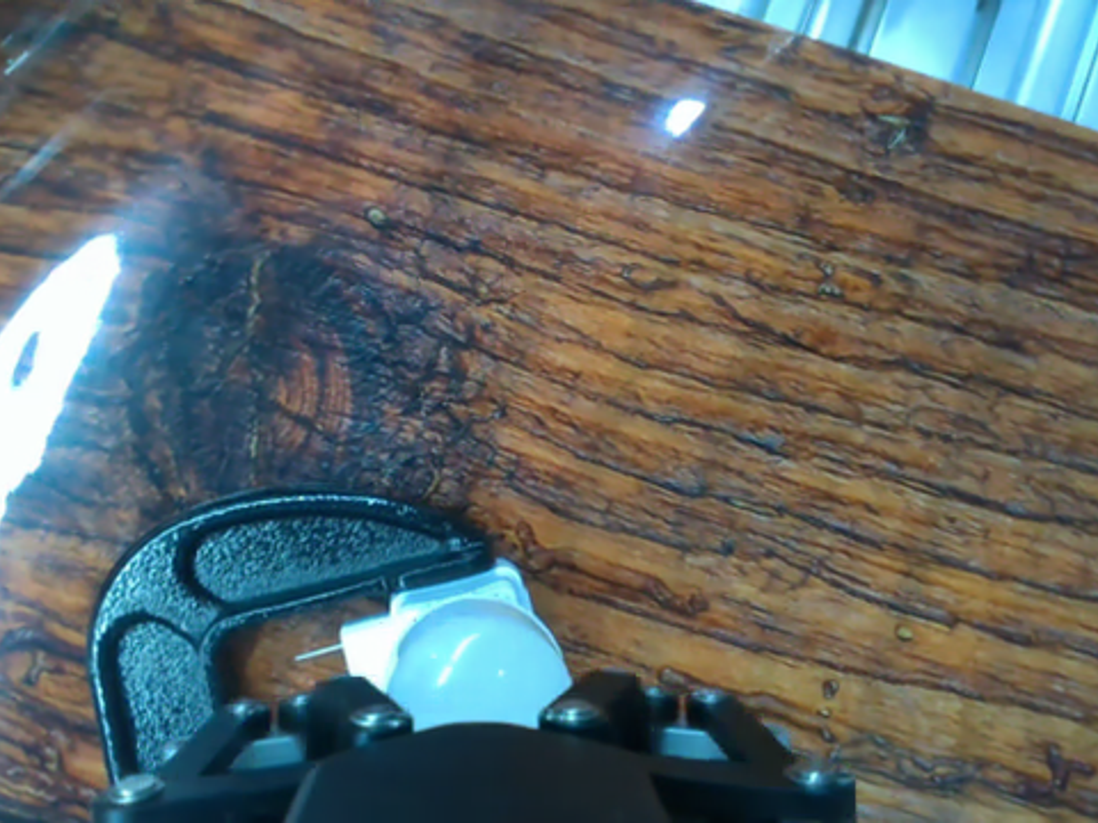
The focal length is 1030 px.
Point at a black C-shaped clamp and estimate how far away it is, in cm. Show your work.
Pixel: (268, 556)
Edges: (92, 687), (397, 503)
Span in pixels = sqrt((397 - 92)**2 + (687 - 503)**2) = 356 px
Physical span ~ 11.8 cm
Depth = focal length * physical span / span in pixels = 1030 * 11.8 / 356 = 34.1 cm
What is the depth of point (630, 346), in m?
0.366
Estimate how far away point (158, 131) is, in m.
0.356
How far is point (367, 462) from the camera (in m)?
0.361
